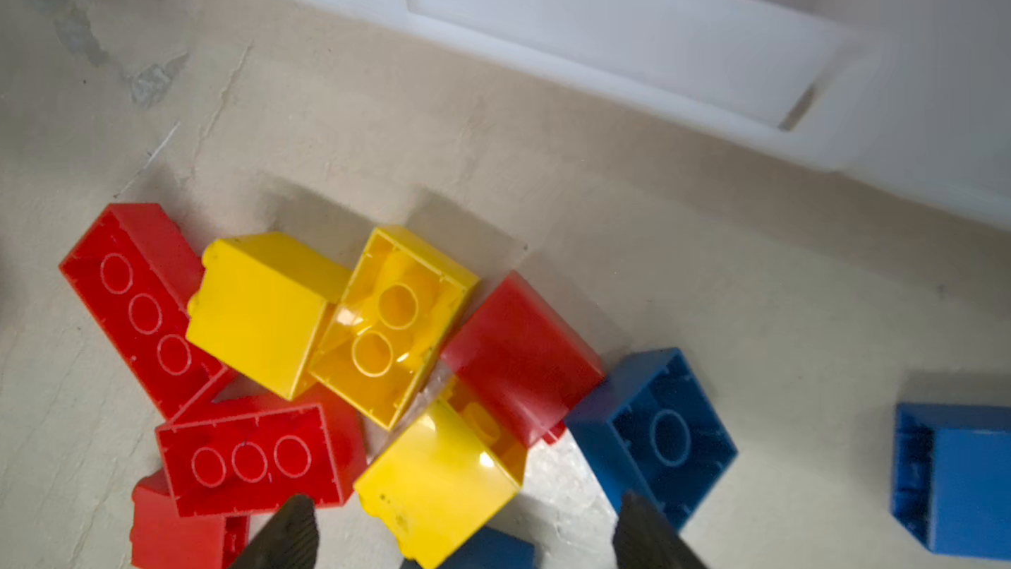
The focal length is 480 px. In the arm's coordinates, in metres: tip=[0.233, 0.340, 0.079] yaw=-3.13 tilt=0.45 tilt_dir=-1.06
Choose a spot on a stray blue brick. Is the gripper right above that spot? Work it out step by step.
Stray blue brick: at (1007, 479)
Going straight down, the gripper lands at: (492, 444)
Gap right in the image: about 0.126 m
Gap up in the image: about -0.002 m
Image right, in the arm's axes = (cos(yaw), sin(yaw)) = (cos(-3.13), sin(-3.13)) = (-1.000, -0.012)
Image up, in the arm's axes = (-sin(yaw), cos(yaw)) = (0.012, -1.000)
Move = gap right * image right + gap up * image up = 0.126 * (-1.000, -0.012) + (-0.002) * (0.012, -1.000) = (-0.126, 0.000) m
Target = tip + move = (0.233, 0.340) + (-0.126, 0.000) = (0.107, 0.340) m
Distance to move = sqrt((-0.126)^2 + 0.000^2) = 0.126 m
Lined up (within 0.02 m)? 0.126 >= 0.02, so no
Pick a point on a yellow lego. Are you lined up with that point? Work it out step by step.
Yellow lego: at (259, 311)
Going straight down, the gripper lands at: (492, 444)
Gap right in the image: about -0.069 m
Gap up in the image: about 0.033 m
Image right, in the arm's axes = (cos(yaw), sin(yaw)) = (cos(-3.13), sin(-3.13)) = (-1.000, -0.012)
Image up, in the arm's axes = (-sin(yaw), cos(yaw)) = (0.012, -1.000)
Move = gap right * image right + gap up * image up = -0.069 * (-1.000, -0.012) + 0.033 * (0.012, -1.000) = (0.069, -0.032) m
Target = tip + move = (0.233, 0.340) + (0.069, -0.032) = (0.302, 0.308) m
Distance to move = sqrt(0.069^2 + (-0.032)^2) = 0.076 m
Lined up (within 0.02 m)? 0.076 >= 0.02, so no
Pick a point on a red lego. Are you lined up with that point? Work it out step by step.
Red lego: at (132, 270)
Going straight down, the gripper lands at: (492, 444)
Gap right in the image: about -0.124 m
Gap up in the image: about 0.042 m
Image right, in the arm's axes = (cos(yaw), sin(yaw)) = (cos(-3.13), sin(-3.13)) = (-1.000, -0.012)
Image up, in the arm's axes = (-sin(yaw), cos(yaw)) = (0.012, -1.000)
Move = gap right * image right + gap up * image up = -0.124 * (-1.000, -0.012) + 0.042 * (0.012, -1.000) = (0.125, -0.041) m
Target = tip + move = (0.233, 0.340) + (0.125, -0.041) = (0.358, 0.299) m
Distance to move = sqrt(0.125^2 + (-0.041)^2) = 0.132 m
Lined up (within 0.02 m)? 0.132 >= 0.02, so no
